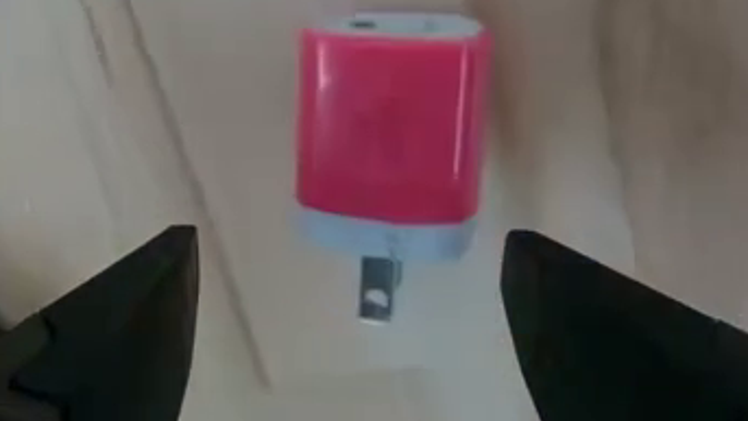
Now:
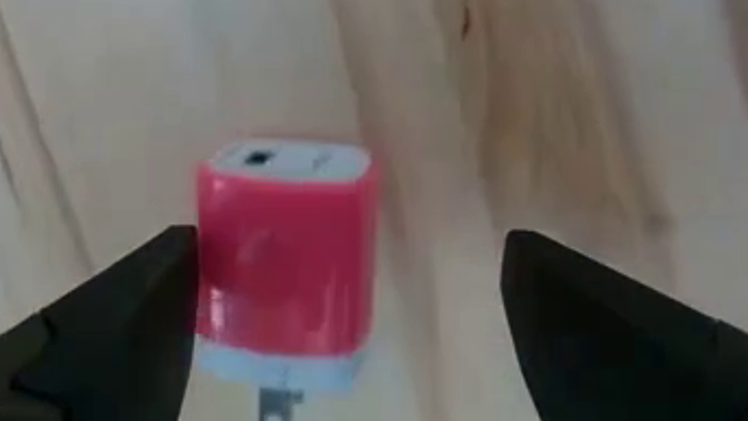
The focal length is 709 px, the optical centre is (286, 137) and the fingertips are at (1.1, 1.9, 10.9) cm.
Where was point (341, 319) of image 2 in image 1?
[449, 187]
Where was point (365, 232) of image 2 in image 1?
[476, 94]
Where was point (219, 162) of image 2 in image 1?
[323, 26]
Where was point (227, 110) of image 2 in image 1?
out of view
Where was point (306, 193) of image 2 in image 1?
[417, 48]
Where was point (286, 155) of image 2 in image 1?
[393, 23]
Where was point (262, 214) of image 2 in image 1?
[369, 76]
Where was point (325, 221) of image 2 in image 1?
[433, 81]
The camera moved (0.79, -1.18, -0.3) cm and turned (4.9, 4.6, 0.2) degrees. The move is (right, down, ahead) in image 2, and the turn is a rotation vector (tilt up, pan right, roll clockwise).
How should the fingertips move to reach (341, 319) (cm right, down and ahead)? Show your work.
Match in image 1: (449, 187)
Lens distortion: small
Corrected for the turn = (449, 187) rotated by (-4.9, -4.6, -0.2) degrees = (392, 247)
Shift in y = 247 - 319 = -72 px
Pixels from centre = 247 - 137 = 110 px
Depth = (focal length · move down - pixels from centre · move ahead) / shift = (709 · (-1.18) - 110 · (-0.3)) / (-72) = (-836.62 - (-33)) / (-72) = -803.62 / (-72) = 11.2 cm
Right of the camera = (x - centre x) · depth / focal length = (341 - 286) · 11.2 / 709 = 0.9 cm
Down from the camera = (y - centre y) · depth / focal length = (319 - 137) · 11.2 / 709 = 2.9 cm
Offset = (right, down, depth) - fingertips = (0.9, 2.9, 11.2) - (1.1, 1.9, 10.9) = (-0.2, 1.0, 0.3) cm
Is that point where the fingertips would close? maybe
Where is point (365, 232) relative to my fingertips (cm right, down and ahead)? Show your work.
Match in image 1: (476, 94)
Lens distortion: small
Corrected for the turn = (476, 94) rotated by (-4.9, -4.6, -0.2) degrees = (416, 154)
Shift in y = 154 - 232 = -78 px
Pixels from centre = 154 - 137 = 17 px
Depth = (focal length · move down - pixels from centre · move ahead) / shift = (709 · (-1.18) - 17 · (-0.3)) / (-78) = (-836.62 - (-5.1)) / (-78) = -831.52 / (-78) = 10.7 cm
Right of the camera = (x - centre x) · depth / focal length = (365 - 286) · 10.7 / 709 = 1.2 cm
Down from the camera = (y - centre y) · depth / focal length = (232 - 137) · 10.7 / 709 = 1.4 cm
Offset = (right, down, depth) - fingertips = (1.2, 1.4, 10.7) - (1.1, 1.9, 10.9) = (0.1, -0.5, -0.2) cm
Is that point where the fingertips would close? yes
